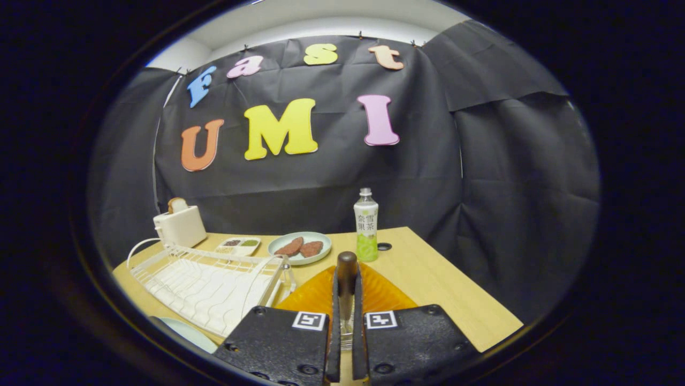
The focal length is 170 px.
Tell me the distance from the viewpoint to pixel (272, 232). Tell me briefly.

It's roughly 27.5 inches from the lens.

Is the green tea bottle near (366, 225) less than 11 inches from the camera? Write 1 for yes and 0 for no.

0

Which object, the small divided tray near (240, 244) or the spoon near (346, 261), has more distance to the camera? Tell me briefly.

The small divided tray is more distant.

Please give distance of pixel (368, 138) from the ribbed orange plate near (313, 296). Tell me briefly.

I get 27.8 inches.

Let me know whether the ribbed orange plate near (313, 296) is farther from the camera than 2 inches. Write 1 for yes and 0 for no.

1

